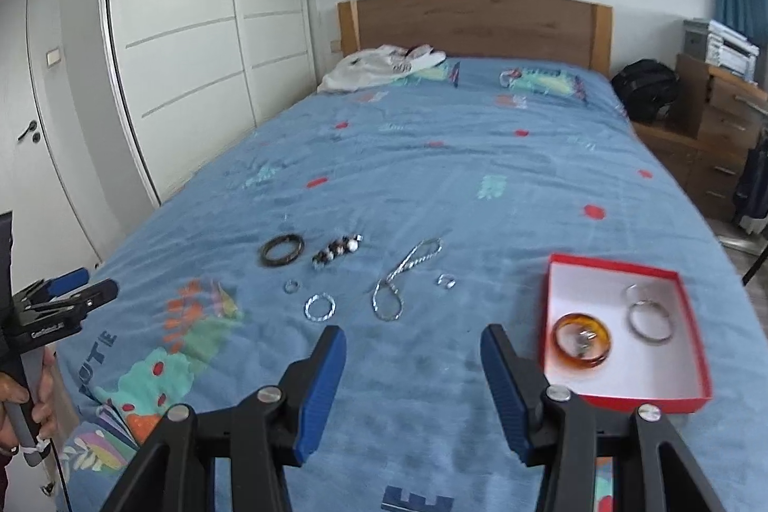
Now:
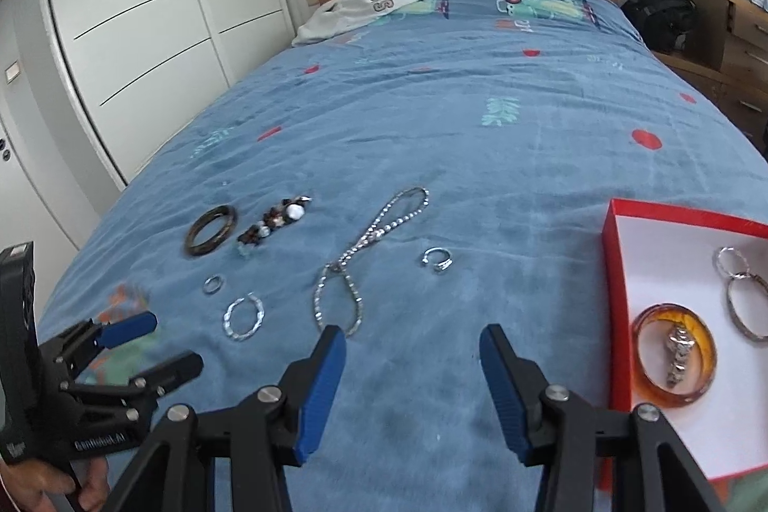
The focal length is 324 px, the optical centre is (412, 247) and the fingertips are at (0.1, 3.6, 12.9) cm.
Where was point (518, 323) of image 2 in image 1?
[490, 316]
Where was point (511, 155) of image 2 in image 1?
[495, 221]
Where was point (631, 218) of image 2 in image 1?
[563, 265]
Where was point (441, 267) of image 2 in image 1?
[448, 286]
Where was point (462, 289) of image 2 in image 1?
[460, 297]
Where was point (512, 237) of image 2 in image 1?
[490, 272]
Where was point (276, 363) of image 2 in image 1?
[349, 336]
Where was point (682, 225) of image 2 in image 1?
[601, 270]
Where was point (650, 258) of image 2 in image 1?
[574, 288]
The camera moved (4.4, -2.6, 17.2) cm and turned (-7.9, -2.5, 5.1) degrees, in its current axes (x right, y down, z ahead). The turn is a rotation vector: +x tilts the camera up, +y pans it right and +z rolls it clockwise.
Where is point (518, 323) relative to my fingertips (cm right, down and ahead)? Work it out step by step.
Match in image 1: (490, 316)
Lens distortion: small
With the camera's turn undone = (490, 316) rotated by (7.9, 2.5, -5.1) degrees = (507, 263)
Disparity in y = 263 - 323 = -60 px
Pixels from centre = 263 - 247 = 16 px
Depth = (focal length * move down - pixels from centre * move ahead) / disparity = (324 * (-2.6) - 16 * 17.2) / (-60) = (-842.4 - 275.2) / (-60) = -1117.6 / (-60) = 18.6 cm
Right of the camera ≈ 6.5 cm
Down from the camera ≈ 4.7 cm
Offset = (right, down, depth) - fingertips = (6.5, 4.7, 18.6) - (0.1, 3.6, 12.9) = (6.4, 1.1, 5.7) cm
Would the fingertips close on that exact spot? no
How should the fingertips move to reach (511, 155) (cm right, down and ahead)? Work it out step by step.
Match in image 1: (495, 221)
Lens distortion: too large to triangulate
Depth ≈ 31.4 cm
Right of the camera ≈ 10.2 cm
Down from the camera ≈ -9.5 cm
Offset = (right, down, depth) - fingertips = (10.2, -9.5, 31.4) - (0.1, 3.6, 12.9) = (10.1, -13.1, 18.5) cm
Would the fingertips close on that exact spot? no
